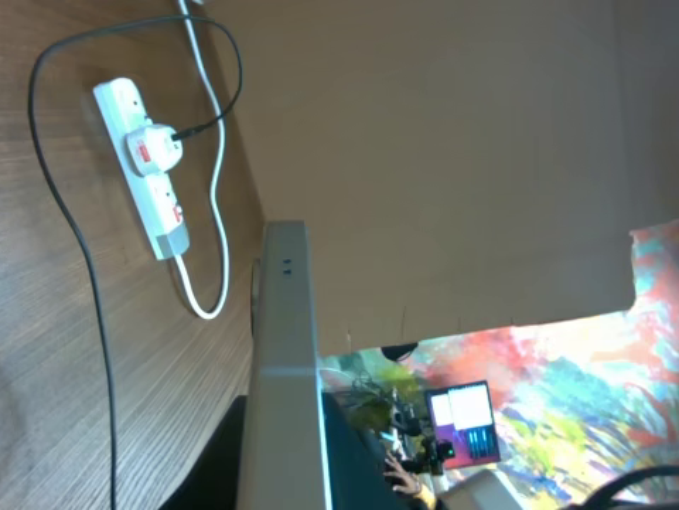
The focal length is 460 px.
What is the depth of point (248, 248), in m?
0.825
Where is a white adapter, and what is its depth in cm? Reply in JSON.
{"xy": [149, 150], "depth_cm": 48.1}
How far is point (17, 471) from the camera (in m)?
0.321
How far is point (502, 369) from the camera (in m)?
2.504
